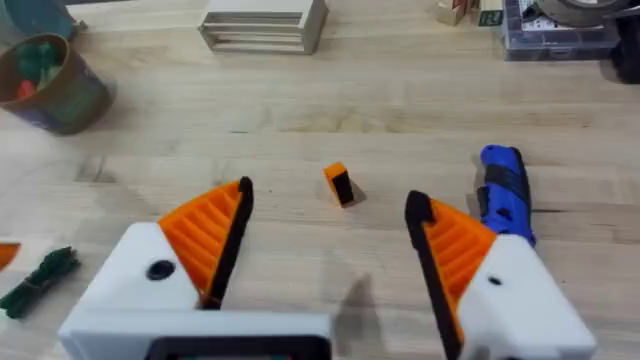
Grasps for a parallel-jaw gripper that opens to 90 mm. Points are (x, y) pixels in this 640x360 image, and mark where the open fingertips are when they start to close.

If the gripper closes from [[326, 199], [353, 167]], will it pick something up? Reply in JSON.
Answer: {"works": true}

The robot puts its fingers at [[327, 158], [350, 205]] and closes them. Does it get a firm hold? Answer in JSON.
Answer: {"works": true}

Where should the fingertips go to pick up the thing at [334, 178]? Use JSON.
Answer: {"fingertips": [[319, 187], [357, 174]]}

